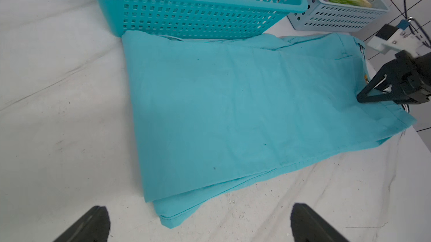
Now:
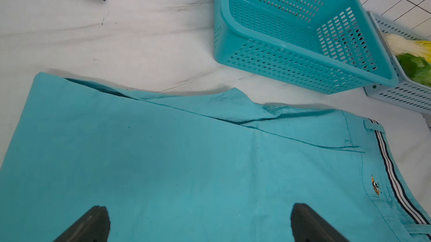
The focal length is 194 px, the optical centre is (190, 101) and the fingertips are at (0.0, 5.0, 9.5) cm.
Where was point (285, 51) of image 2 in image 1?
[175, 1]
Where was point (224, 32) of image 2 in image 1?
out of view
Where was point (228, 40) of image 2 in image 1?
[108, 6]
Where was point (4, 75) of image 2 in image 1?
out of view
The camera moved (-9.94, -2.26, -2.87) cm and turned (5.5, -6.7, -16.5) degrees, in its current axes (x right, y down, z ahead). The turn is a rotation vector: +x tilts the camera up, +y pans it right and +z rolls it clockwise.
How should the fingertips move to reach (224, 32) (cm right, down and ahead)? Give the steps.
Match in image 1: out of view, so can't triangulate
Estimated depth ≈ 27.7 cm
Right of the camera ≈ 4.9 cm
Down from the camera ≈ -9.3 cm
Offset = (right, down, depth) - fingertips = (4.9, -9.3, 27.7) - (0.0, 5.0, 9.5) = (4.9, -14.3, 18.2) cm
Between the fingers? no
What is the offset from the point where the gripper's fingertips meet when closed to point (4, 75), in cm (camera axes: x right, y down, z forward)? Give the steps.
Match in image 1: out of view, so can't triangulate
Estimated depth ≈ 22.2 cm
Right of the camera ≈ -21.5 cm
Down from the camera ≈ -2.8 cm
Offset = (right, down, depth) - fingertips = (-21.5, -2.8, 22.2) - (0.0, 5.0, 9.5) = (-21.5, -7.8, 12.7) cm
Between the fingers? no
